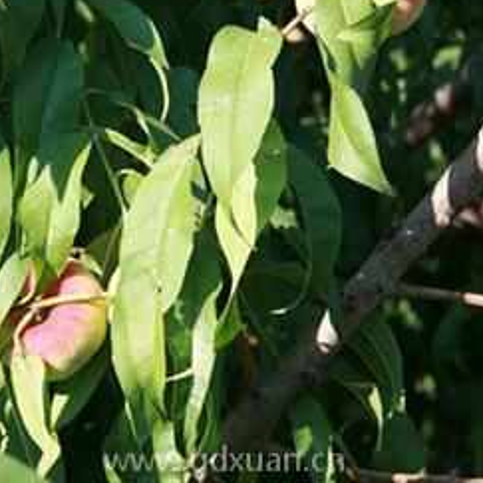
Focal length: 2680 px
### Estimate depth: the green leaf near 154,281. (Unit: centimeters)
121.2 cm

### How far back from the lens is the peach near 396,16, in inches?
52.3 in

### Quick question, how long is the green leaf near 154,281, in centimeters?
12.9 cm

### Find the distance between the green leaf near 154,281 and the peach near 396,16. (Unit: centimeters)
20.6 cm

